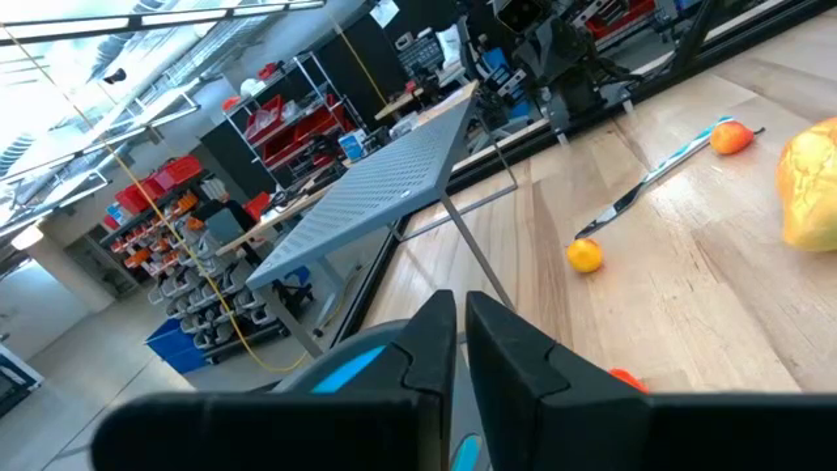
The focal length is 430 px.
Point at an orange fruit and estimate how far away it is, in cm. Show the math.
Location: (582, 250)
Edges: (567, 259), (600, 252)
Span in pixels = √((600 − 567)² + (259 − 252)²) = 34 px
Actual span ≈ 2.9 cm
Distance = focal length × actual span ÷ span in pixels = 430 × 2.9 ÷ 34 = 36.7 cm
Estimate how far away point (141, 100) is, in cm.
474.3
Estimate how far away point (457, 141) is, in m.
0.436
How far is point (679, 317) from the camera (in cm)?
29.6
